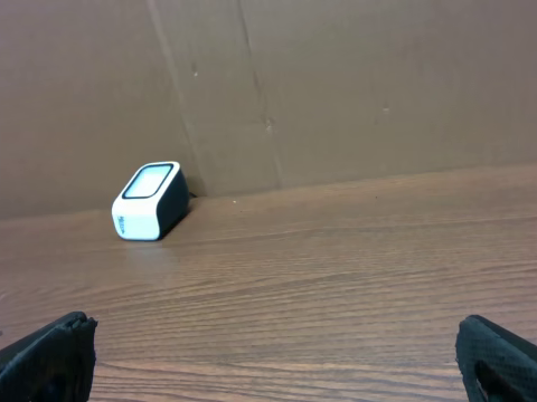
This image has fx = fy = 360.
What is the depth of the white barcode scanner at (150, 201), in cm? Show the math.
Physical size ~ 11.6 cm
Endpoints: (114, 201), (188, 201)
Apparent size = 188 - 114 = 74 px
Depth = focal length * physical size / apparent size = 360 * 11.6 / 74 = 56.4 cm
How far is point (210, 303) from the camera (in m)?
0.406
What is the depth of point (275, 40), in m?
0.553
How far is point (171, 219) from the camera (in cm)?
59.5
